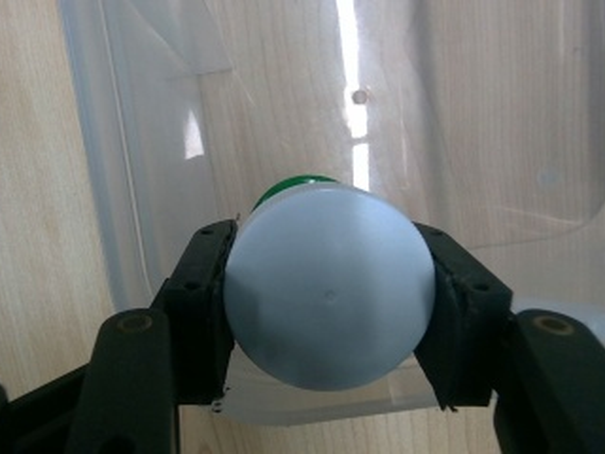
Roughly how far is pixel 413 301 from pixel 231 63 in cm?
13.5

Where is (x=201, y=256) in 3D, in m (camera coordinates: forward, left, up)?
(0.085, 0.021, -0.006)

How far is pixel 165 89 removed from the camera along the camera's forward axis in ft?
0.567

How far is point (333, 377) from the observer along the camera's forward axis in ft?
0.269

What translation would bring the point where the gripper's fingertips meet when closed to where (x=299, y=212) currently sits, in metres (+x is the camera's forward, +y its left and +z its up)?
(-0.035, 0.003, 0.009)

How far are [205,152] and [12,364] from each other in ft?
0.447

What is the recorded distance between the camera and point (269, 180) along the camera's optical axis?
18.0 cm

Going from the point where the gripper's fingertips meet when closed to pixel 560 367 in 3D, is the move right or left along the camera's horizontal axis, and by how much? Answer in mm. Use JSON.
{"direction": "right", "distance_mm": 33}

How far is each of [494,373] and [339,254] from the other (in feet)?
0.114

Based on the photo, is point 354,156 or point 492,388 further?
point 354,156

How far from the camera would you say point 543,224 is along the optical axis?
190mm

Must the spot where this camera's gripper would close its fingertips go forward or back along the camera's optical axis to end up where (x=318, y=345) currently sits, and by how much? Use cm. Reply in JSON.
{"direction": "back", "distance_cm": 3.2}

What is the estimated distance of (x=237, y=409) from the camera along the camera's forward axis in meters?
0.193

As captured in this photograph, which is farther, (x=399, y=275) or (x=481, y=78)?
(x=481, y=78)

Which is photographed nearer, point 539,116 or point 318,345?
point 318,345

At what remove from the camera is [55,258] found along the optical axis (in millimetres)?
180

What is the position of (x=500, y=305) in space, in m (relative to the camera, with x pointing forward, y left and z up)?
(0.072, -0.034, -0.013)

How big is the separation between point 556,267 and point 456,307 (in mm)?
149

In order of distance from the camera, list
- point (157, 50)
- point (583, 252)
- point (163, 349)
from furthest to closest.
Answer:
point (583, 252) > point (157, 50) > point (163, 349)

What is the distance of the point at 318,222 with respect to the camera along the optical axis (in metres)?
0.078

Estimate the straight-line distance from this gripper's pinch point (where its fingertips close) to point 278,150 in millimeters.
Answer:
78

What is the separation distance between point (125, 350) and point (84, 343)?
5.96 inches

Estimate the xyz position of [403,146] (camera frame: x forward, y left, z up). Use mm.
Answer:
(182, -44, 35)

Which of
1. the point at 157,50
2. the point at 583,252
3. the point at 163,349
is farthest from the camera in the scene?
the point at 583,252

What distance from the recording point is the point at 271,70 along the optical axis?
0.174m

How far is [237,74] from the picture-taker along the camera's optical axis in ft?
0.569
